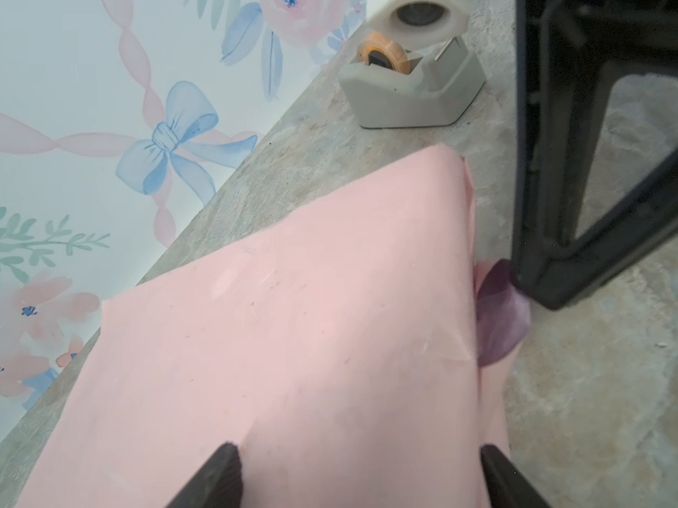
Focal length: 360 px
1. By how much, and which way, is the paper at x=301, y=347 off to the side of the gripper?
1.8 centimeters left.
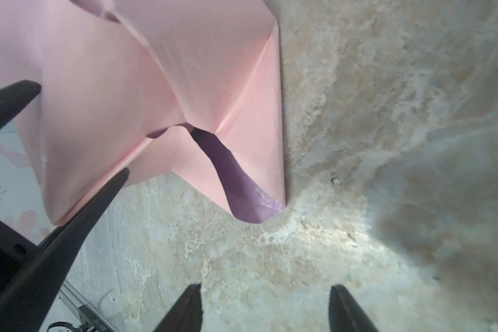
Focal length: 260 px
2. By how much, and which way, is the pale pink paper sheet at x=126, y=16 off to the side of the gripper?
4.4 centimeters left.
